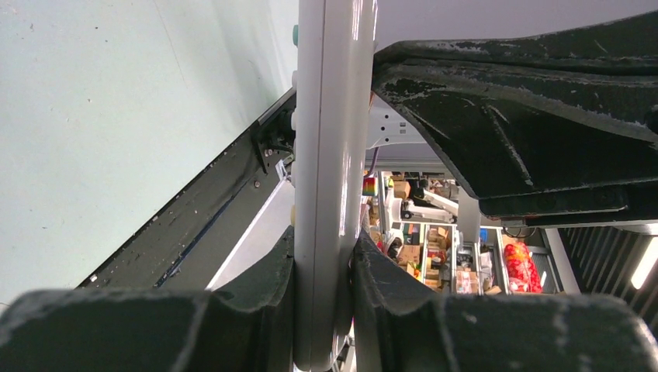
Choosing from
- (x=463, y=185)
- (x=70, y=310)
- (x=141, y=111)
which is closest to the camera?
(x=70, y=310)

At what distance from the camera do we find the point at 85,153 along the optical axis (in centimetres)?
26.9

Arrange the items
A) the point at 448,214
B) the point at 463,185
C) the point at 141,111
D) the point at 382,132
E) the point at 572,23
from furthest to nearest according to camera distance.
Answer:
the point at 448,214 > the point at 572,23 > the point at 382,132 > the point at 141,111 > the point at 463,185

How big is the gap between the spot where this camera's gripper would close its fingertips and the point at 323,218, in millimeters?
54

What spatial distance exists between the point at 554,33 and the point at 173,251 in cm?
37.1

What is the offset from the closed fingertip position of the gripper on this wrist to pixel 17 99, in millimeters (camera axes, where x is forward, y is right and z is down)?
(76, -213, -78)

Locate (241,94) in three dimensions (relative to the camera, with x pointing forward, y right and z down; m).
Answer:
(0.476, -0.129, -0.131)

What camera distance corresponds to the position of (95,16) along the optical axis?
27.3 centimetres

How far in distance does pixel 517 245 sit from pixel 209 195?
474.2cm

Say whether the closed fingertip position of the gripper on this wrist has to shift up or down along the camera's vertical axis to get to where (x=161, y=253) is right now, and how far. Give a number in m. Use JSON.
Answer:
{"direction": "down", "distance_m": 0.051}

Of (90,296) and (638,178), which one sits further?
(638,178)

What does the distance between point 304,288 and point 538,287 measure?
4894mm

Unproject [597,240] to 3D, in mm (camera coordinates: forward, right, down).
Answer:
(3784, 3052, 620)

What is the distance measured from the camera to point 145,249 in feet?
1.067

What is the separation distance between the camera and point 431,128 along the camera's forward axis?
0.391 ft

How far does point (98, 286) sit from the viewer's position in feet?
0.923

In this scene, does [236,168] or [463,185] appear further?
[236,168]

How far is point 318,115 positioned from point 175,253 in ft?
1.096

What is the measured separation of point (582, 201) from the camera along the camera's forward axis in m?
0.123

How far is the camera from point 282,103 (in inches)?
23.42

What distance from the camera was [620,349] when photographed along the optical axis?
30mm

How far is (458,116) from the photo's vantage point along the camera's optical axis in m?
0.113

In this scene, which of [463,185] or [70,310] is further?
[463,185]

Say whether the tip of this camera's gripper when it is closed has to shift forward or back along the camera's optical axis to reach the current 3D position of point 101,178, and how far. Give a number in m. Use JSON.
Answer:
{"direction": "forward", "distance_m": 0.133}

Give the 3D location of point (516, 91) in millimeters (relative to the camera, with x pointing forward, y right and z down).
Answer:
(97, 54, -28)

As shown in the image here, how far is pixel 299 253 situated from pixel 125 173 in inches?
10.73

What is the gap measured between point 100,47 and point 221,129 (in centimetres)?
17.1
